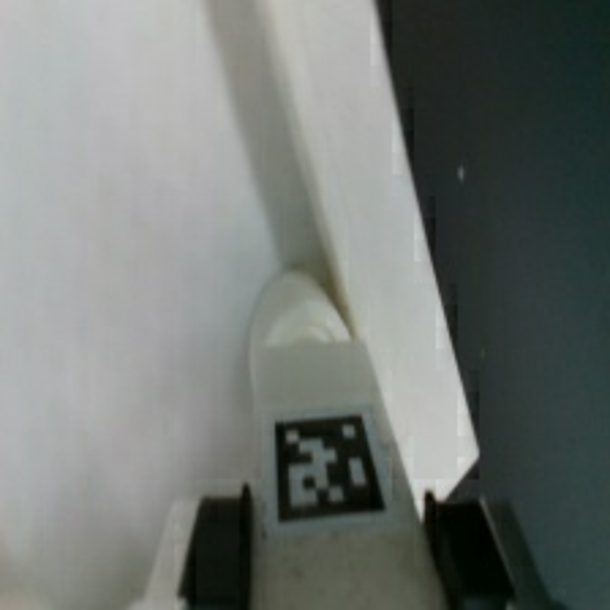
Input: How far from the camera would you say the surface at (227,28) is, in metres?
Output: Roughly 0.142 metres.
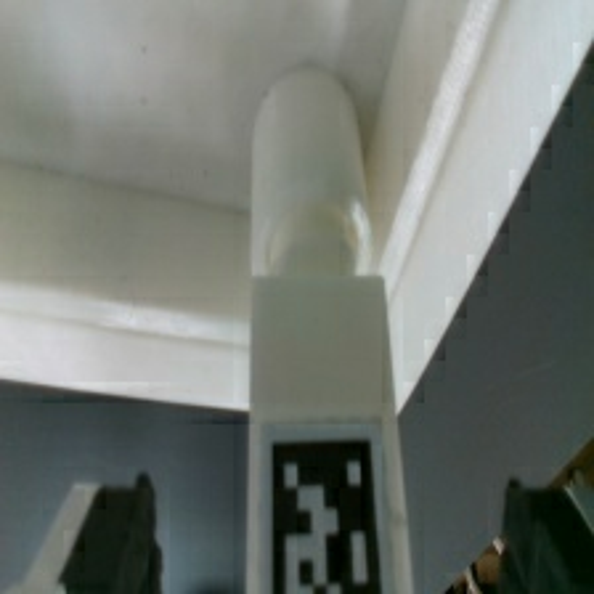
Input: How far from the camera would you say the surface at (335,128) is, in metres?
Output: Roughly 0.109 metres.
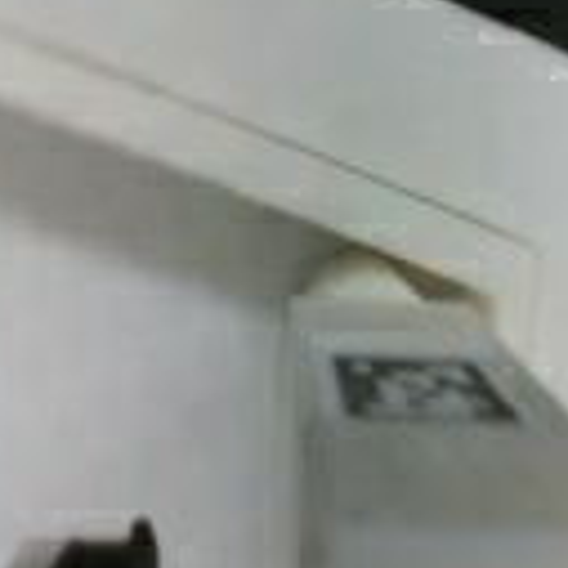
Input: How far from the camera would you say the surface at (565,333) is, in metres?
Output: Roughly 0.126 metres.
